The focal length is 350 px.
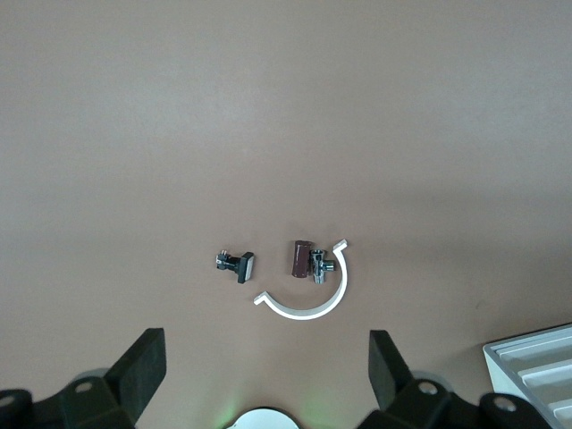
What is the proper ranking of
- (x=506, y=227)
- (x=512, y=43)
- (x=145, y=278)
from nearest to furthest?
(x=512, y=43)
(x=506, y=227)
(x=145, y=278)

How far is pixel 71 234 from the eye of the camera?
64.3 centimetres

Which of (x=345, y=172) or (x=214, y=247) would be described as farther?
(x=214, y=247)

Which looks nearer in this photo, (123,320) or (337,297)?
(337,297)

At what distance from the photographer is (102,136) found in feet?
1.971

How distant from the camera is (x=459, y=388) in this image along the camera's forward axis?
25.93 inches

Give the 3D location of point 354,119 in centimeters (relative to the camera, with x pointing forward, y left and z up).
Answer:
(56.9, -10.8, 16.3)

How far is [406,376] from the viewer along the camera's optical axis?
0.115 metres

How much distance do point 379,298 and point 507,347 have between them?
0.243m

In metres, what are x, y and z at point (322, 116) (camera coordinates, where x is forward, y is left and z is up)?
(0.571, -0.055, 0.168)

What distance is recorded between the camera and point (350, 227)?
0.607 metres

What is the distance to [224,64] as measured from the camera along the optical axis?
0.563m

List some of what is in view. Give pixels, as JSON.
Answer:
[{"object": "white C-shaped ring", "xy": [308, 299]}]

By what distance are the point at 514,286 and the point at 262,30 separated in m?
0.614

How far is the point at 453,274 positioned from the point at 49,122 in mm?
761

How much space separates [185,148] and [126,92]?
13.5cm

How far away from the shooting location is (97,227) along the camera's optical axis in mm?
637

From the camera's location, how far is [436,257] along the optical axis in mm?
609
